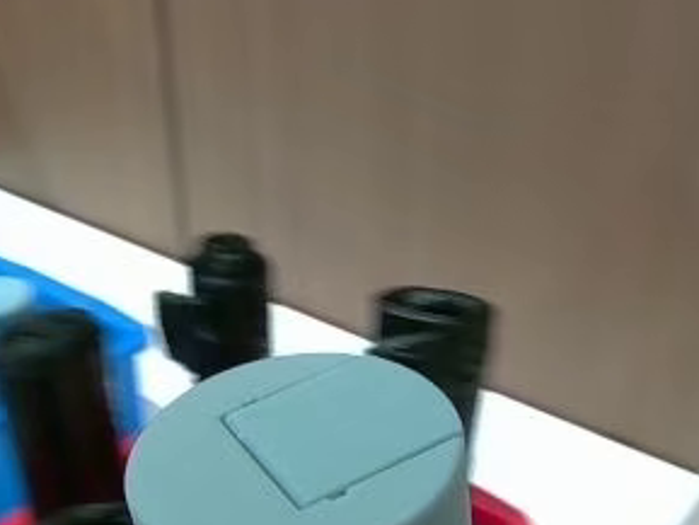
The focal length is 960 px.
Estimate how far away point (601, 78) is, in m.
0.47
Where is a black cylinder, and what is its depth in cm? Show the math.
Pixel: (44, 356)
Endpoints: (8, 422), (106, 406)
Apparent size = sqrt((106 - 8)**2 + (422 - 406)**2) = 99 px
Actual size ~ 3.5 cm
Depth = focal length * actual size / apparent size = 960 * 3.5 / 99 = 33.9 cm
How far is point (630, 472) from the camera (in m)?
0.53
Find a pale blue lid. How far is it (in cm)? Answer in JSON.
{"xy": [298, 489], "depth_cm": 11.5}
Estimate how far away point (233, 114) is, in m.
0.65
